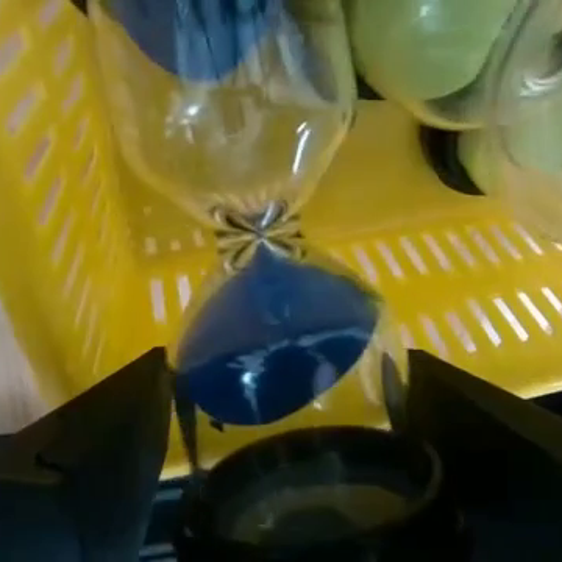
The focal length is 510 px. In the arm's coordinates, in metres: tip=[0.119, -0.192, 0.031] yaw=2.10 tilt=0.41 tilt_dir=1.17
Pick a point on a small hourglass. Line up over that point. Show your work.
Small hourglass: pixel (230, 85)
Spot straight below the gripper: (239, 253)
Gap right in the image ~ -0.011 m
Gap up in the image ~ 0.059 m
Image right, in the arm's axes = (cos(yaw), sin(yaw)) = (cos(2.10), sin(2.10)) = (-0.505, 0.863)
Image up, in the arm's axes = (-sin(yaw), cos(yaw)) = (-0.863, -0.505)
Move = gap right * image right + gap up * image up = -0.011 * (-0.505, 0.863) + 0.059 * (-0.863, -0.505) = (-0.045, -0.039) m
New position = tip + move = (0.119, -0.192) + (-0.045, -0.039) = (0.074, -0.231) m
Length of the move = sqrt((-0.045)**2 + (-0.039)**2) = 0.060 m
Lined up to begin with (within 0.02 m)? 0.060 >= 0.02, so no
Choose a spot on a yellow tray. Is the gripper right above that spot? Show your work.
Yellow tray: pixel (94, 255)
Spot straight below the gripper: (239, 253)
Gap right in the image ~ -0.037 m
Gap up in the image ~ 0.017 m
Image right, in the arm's axes = (cos(yaw), sin(yaw)) = (cos(2.10), sin(2.10)) = (-0.505, 0.863)
Image up, in the arm's axes = (-sin(yaw), cos(yaw)) = (-0.863, -0.505)
Move = gap right * image right + gap up * image up = -0.037 * (-0.505, 0.863) + 0.017 * (-0.863, -0.505) = (0.004, -0.041) m
New position = tip + move = (0.119, -0.192) + (0.004, -0.041) = (0.123, -0.233) m
Length of the move = sqrt(0.004**2 + (-0.041)**2) = 0.041 m
Lined up (within 0.02 m)? 0.041 >= 0.02, so no
